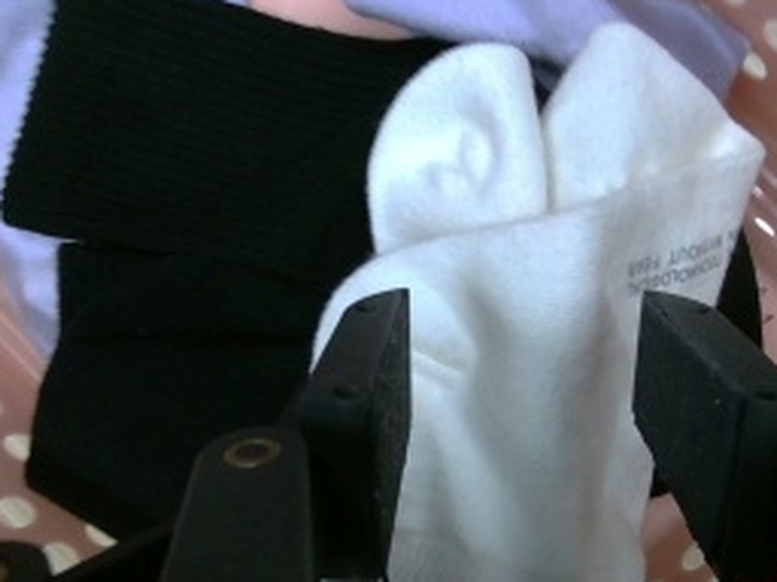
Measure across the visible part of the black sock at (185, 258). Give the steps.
Real span: about 13.6 cm
Edges: (109, 531), (254, 14)
Apparent span = sqrt((254 - 109)^2 + (531 - 14)^2) = 537 px
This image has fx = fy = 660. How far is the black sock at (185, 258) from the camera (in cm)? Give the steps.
Depth = focal length * real span / apparent span = 660 * 13.6 / 537 = 16.7 cm
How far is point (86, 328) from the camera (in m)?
0.154
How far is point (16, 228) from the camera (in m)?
0.177
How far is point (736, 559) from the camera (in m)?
0.074
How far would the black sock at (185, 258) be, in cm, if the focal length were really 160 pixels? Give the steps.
Depth = focal length * real span / apparent span = 160 * 13.6 / 537 = 4.1 cm
